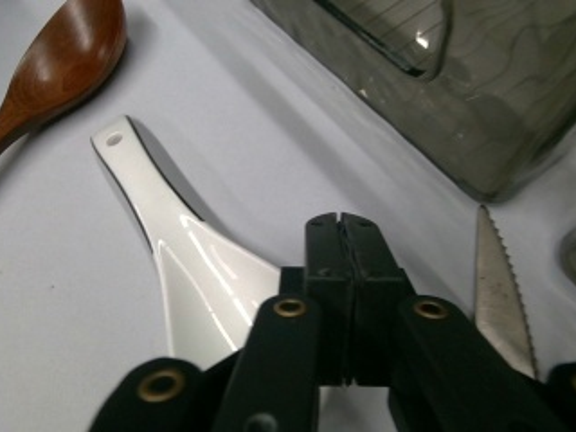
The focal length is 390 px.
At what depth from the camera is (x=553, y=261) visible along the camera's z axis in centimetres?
11.5

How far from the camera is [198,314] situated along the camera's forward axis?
0.099 meters

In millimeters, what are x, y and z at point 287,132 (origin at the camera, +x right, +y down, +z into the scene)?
(0, -32, 148)

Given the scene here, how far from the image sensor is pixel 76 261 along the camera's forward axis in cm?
13.8

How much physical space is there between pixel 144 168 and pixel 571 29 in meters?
0.123

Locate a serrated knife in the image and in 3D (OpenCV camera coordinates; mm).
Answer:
(497, 288), at (62, 21, 113)

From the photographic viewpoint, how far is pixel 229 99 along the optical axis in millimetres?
158

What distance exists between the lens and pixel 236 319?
9.7 centimetres

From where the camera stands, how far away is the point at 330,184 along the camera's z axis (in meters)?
0.136

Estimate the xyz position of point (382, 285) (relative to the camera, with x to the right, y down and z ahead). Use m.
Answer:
(0.018, 0.013, 0.072)

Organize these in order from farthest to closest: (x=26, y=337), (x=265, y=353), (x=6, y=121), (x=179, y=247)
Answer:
(x=6, y=121) > (x=26, y=337) > (x=179, y=247) > (x=265, y=353)

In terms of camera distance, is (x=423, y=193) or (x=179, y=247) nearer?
(x=179, y=247)

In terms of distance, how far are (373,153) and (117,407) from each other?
0.112 metres

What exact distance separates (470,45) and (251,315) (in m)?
0.082

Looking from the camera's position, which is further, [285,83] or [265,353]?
[285,83]

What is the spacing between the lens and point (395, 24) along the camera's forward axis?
0.161 metres

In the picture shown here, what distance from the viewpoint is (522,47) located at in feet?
0.255

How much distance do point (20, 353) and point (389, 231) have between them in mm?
125
